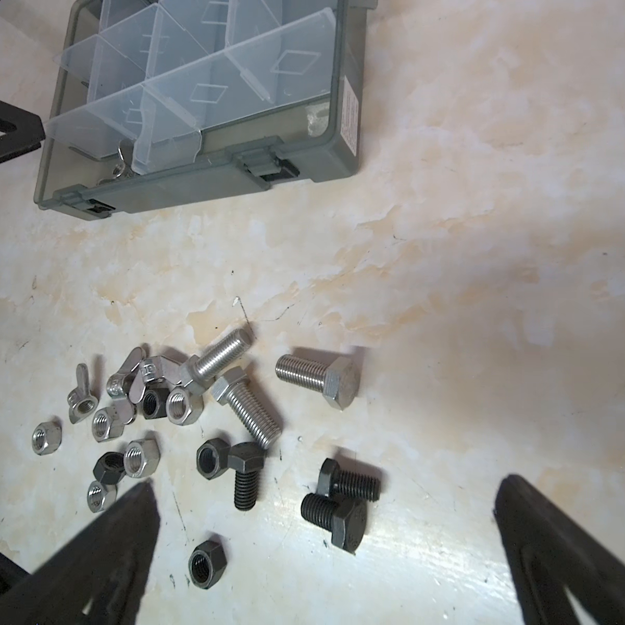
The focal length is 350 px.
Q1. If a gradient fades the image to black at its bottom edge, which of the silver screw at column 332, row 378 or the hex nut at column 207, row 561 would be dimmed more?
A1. the hex nut

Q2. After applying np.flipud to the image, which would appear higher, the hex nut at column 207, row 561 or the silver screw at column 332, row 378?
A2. the hex nut

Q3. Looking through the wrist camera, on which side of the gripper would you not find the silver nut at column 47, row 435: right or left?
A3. right

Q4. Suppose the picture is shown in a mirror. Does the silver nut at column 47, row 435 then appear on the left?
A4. no

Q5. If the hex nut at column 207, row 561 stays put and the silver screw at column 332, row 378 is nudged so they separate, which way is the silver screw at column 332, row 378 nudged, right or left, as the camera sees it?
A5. right

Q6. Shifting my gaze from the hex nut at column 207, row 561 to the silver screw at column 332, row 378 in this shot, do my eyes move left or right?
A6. right

